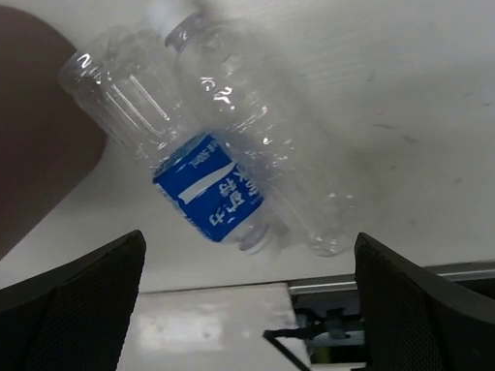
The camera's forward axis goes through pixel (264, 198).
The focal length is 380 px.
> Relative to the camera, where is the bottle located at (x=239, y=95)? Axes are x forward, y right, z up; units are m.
(0.288, -0.019, 0.078)
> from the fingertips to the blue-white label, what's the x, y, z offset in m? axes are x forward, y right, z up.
(0.123, -0.037, 0.027)
